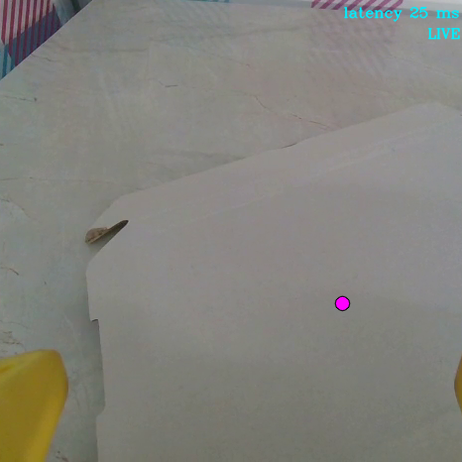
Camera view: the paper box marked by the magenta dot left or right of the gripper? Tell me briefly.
Right, no doubt.
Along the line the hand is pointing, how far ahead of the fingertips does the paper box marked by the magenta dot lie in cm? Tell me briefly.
Approx. 7.1 cm.
